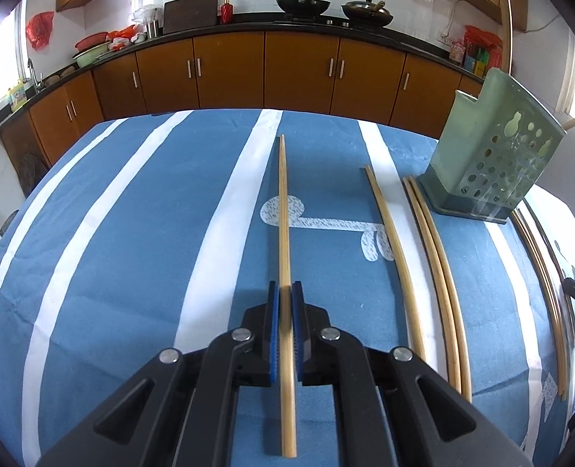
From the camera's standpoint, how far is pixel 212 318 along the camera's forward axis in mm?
118

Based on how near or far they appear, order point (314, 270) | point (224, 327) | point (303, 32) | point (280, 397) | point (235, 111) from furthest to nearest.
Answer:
point (303, 32) → point (235, 111) → point (314, 270) → point (224, 327) → point (280, 397)

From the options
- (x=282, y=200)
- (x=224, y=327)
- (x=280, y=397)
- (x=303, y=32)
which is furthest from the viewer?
(x=303, y=32)

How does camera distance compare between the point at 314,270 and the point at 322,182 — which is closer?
the point at 314,270

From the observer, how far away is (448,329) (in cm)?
11.4

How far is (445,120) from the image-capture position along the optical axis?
1132mm

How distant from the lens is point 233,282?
0.440 feet

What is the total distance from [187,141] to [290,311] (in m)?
0.217

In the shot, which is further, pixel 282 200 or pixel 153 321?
pixel 282 200

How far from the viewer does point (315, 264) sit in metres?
0.146

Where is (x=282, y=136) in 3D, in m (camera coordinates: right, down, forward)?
(-0.005, -0.106, 0.241)

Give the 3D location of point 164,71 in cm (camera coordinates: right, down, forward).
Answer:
(-69.0, -91.5, 95.1)

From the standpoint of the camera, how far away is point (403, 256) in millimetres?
149

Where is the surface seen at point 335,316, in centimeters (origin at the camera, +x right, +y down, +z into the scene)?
(2.7, 4.7, 12.4)

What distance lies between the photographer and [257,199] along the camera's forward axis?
0.179 meters

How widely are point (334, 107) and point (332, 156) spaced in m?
1.169

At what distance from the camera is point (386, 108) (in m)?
1.150

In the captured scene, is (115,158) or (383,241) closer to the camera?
(383,241)

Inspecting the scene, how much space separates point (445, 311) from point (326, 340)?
103mm

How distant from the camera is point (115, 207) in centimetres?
16.5

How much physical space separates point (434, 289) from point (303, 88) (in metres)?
1.265

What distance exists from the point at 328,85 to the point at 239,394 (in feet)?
4.407
